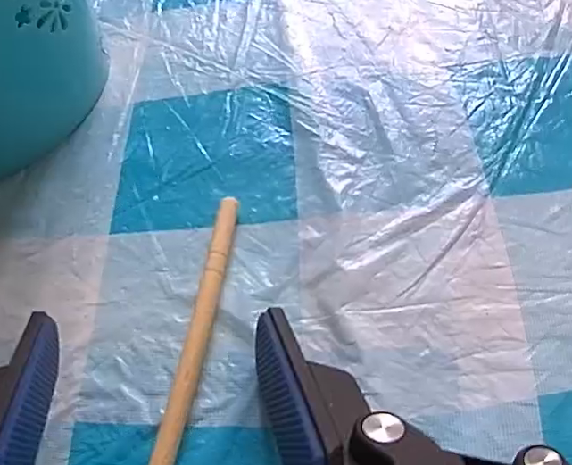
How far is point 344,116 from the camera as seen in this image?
171 millimetres

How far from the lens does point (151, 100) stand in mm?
185

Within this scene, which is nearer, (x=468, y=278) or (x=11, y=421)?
(x=11, y=421)

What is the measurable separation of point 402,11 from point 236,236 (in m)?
0.11

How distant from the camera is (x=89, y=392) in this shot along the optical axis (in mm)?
128

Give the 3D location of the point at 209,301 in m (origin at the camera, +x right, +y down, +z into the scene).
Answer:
(-0.019, 0.017, 0.138)

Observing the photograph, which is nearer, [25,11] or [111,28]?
[25,11]

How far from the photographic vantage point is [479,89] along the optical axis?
170 millimetres

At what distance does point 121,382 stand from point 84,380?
0.41 inches

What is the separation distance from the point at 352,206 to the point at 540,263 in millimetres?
55

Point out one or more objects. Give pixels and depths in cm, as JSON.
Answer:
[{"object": "checked table", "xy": [471, 94], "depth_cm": 16.9}]

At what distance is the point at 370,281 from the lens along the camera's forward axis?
0.454ft

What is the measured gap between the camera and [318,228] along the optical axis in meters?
0.15

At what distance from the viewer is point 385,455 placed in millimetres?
78

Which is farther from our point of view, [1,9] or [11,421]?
[1,9]

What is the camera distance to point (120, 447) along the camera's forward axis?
120 millimetres

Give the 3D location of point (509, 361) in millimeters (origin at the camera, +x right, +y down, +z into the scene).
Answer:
(54, 31, 121)

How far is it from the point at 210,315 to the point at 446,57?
11.9cm
